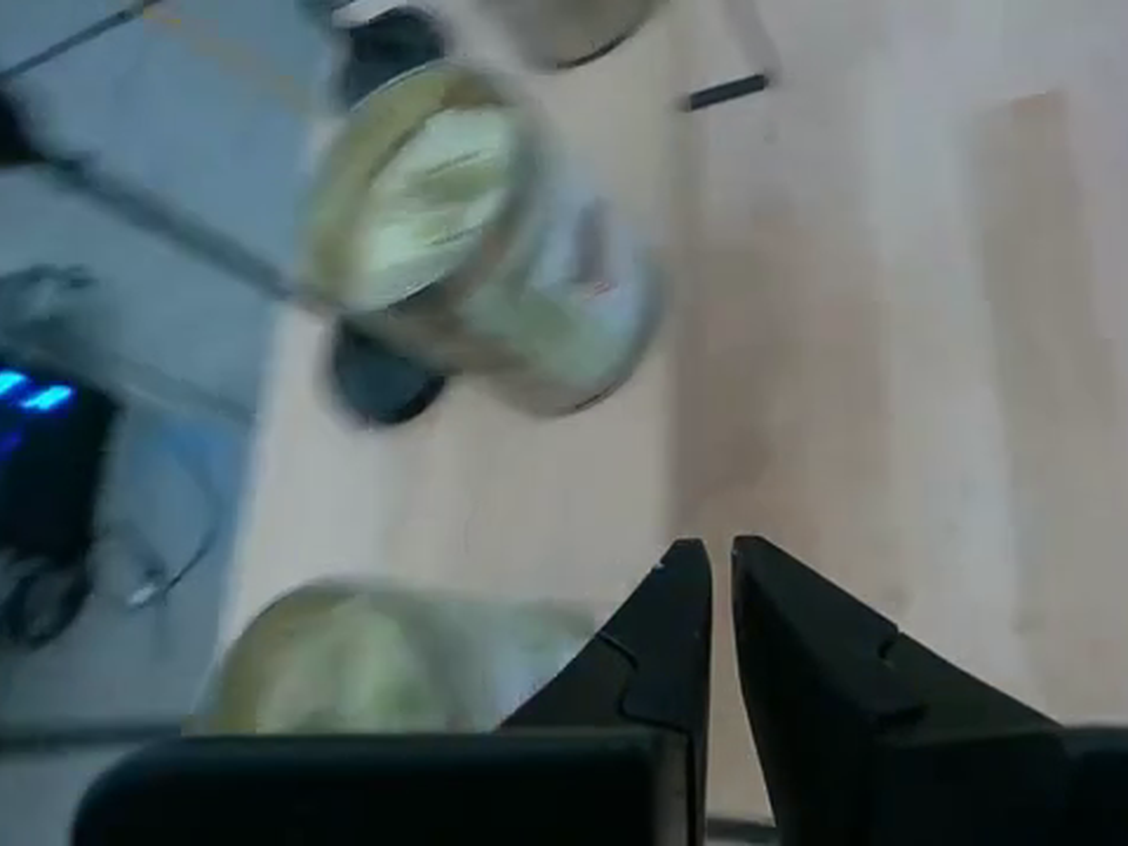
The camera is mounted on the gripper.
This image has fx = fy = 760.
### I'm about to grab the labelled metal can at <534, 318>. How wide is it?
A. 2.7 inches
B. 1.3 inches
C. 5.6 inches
A

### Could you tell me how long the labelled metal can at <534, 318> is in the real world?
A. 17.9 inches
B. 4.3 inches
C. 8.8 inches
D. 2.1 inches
B

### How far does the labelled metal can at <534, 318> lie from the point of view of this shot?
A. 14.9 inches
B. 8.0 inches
B

